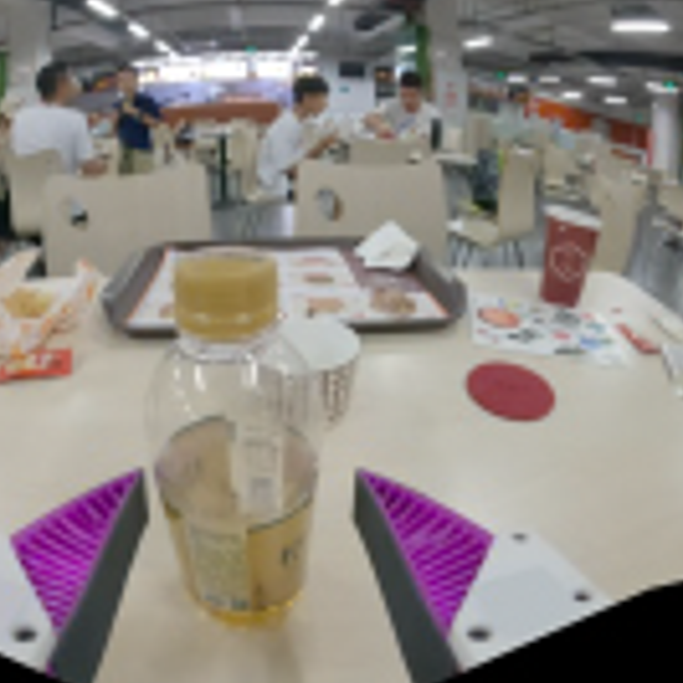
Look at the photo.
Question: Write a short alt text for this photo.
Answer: A gripper reaches around a drink bottle on a table in a busy food court.

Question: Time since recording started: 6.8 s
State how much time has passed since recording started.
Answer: 6.8 s

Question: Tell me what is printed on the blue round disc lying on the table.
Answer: The round disc is red, not blue.

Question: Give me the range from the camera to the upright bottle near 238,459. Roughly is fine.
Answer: The distance from the camera to the upright bottle near 238,459 comes out to 0.12 m.

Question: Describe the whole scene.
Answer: A gripper with purple ribbed fingers is positioned around a clear bottle of amber liquid on a pale dining table. A tray with a crumpled napkin, some cups, food packaging and printed paper are also on the table. Behind it, several people are in a large cafeteria-style dining area with rows of chairs and ceiling lights.

